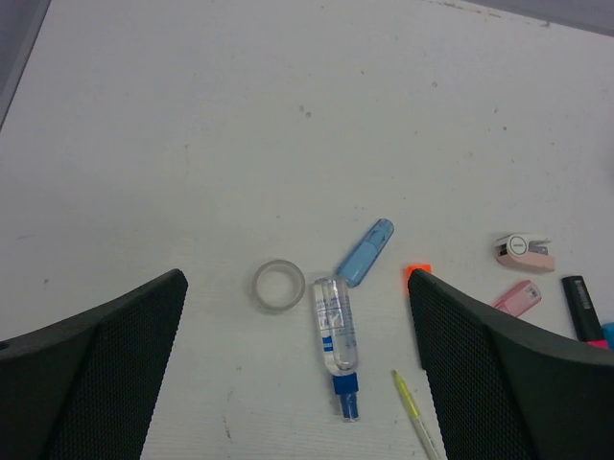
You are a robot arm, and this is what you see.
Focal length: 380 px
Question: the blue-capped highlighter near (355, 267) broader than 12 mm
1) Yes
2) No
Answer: 1) Yes

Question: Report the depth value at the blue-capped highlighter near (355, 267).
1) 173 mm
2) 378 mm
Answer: 2) 378 mm

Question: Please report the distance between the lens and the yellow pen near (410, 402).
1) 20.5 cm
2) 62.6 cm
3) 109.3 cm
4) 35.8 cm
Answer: 4) 35.8 cm

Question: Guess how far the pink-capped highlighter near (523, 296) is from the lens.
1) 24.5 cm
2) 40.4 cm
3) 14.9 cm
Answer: 2) 40.4 cm

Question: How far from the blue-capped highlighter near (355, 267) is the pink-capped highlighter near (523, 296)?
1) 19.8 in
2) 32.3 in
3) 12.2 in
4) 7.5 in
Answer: 4) 7.5 in

